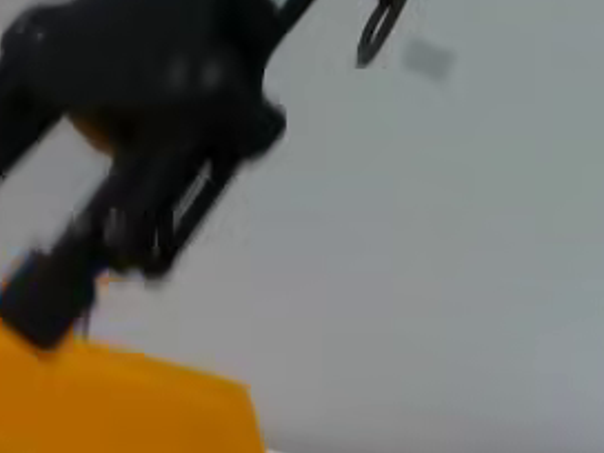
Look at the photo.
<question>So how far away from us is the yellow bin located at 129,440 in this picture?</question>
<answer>Approx. 55.0 centimeters.</answer>
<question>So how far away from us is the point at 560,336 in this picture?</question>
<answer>Approx. 85.5 centimeters.</answer>
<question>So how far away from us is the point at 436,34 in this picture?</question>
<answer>Approx. 85.6 centimeters.</answer>
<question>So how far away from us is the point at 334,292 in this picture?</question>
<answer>Approx. 88.8 centimeters.</answer>
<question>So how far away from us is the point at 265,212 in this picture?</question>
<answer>Approx. 89.3 centimeters.</answer>
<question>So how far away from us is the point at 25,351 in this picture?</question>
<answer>Approx. 56.8 centimeters.</answer>
